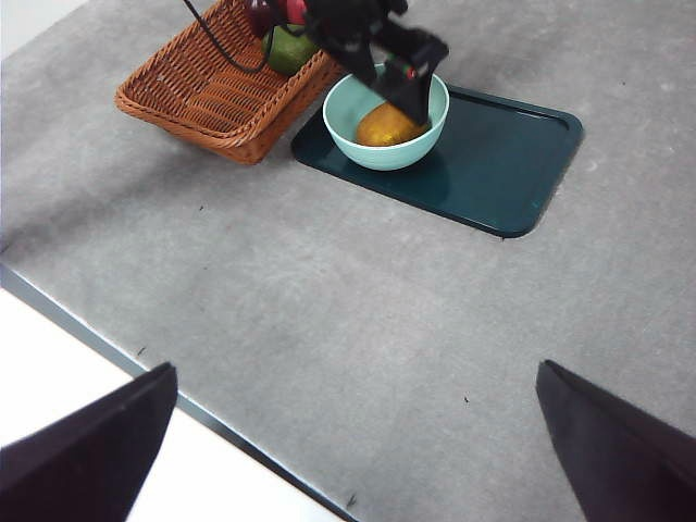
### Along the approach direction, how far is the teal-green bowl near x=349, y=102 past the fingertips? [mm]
411 millimetres

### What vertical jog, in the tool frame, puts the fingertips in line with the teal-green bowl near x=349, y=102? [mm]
up 41 millimetres

